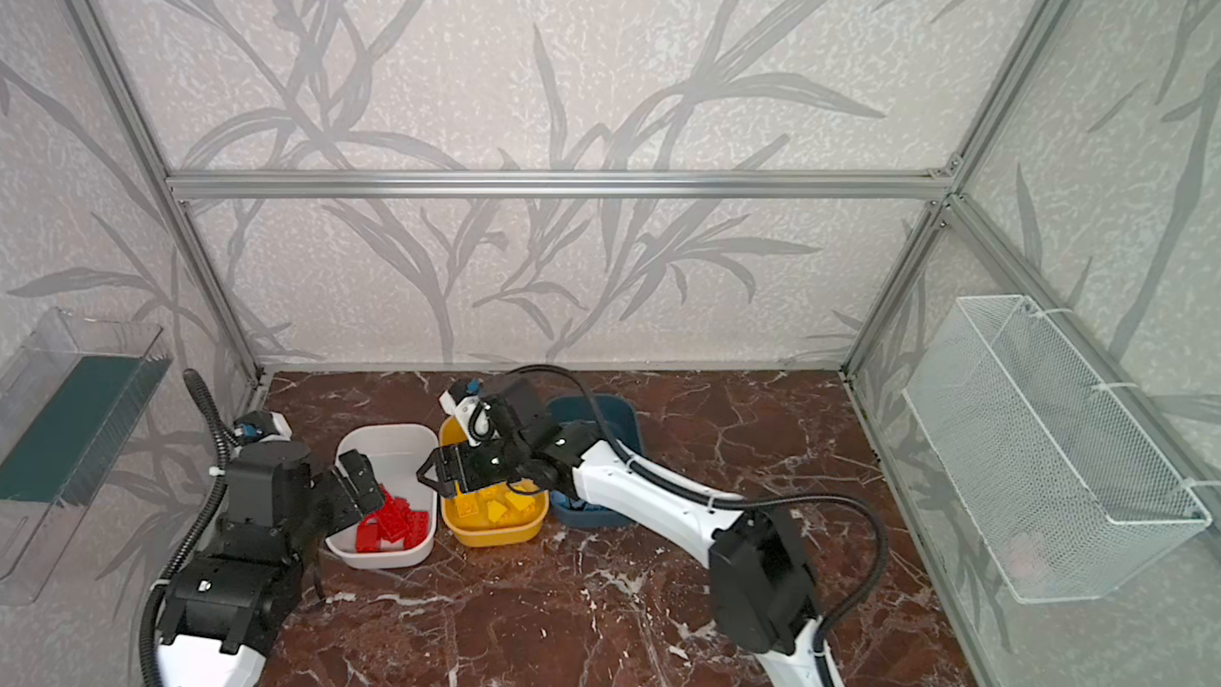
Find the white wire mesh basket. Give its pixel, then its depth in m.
(1059, 512), 0.776 m
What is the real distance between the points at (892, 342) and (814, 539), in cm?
42.7
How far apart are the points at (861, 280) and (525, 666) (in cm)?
88.0
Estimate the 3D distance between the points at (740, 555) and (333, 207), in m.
0.819
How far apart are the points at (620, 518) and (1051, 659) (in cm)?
63.3
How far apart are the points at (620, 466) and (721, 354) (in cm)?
69.7
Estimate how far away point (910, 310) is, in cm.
110.7
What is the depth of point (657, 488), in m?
0.622
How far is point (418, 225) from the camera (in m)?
1.036
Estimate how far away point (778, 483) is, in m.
1.067
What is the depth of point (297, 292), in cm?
113.0
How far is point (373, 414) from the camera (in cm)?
116.3
